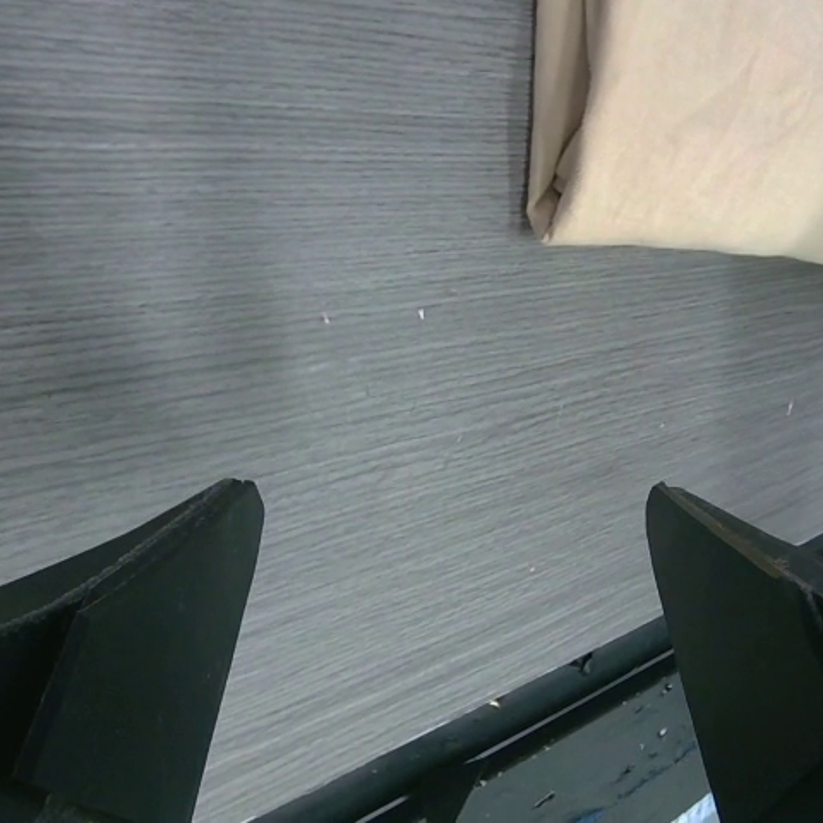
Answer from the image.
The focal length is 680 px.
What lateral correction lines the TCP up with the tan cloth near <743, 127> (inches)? Looks like 4.3 in right.
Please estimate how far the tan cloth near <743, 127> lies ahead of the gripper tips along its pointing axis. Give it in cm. Close to 16.1 cm.
